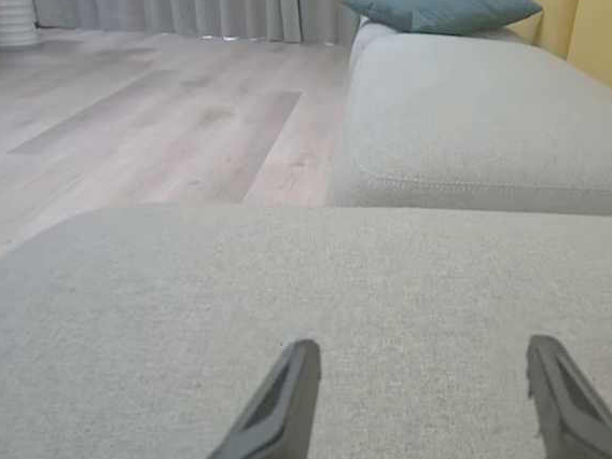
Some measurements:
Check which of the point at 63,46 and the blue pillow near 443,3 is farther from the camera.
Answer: point at 63,46
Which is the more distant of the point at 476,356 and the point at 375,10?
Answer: point at 375,10
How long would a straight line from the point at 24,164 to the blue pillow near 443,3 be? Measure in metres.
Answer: 1.26
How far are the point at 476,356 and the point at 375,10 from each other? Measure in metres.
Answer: 1.67
